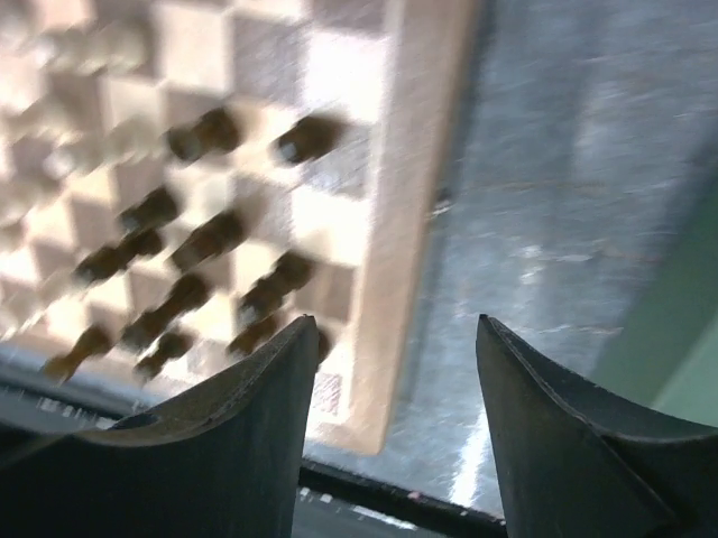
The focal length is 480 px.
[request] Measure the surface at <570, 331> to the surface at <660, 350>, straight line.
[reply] 56 millimetres
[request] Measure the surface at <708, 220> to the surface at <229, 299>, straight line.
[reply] 209 millimetres
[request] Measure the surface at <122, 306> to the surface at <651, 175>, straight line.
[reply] 261 millimetres
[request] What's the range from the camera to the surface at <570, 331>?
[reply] 220 millimetres
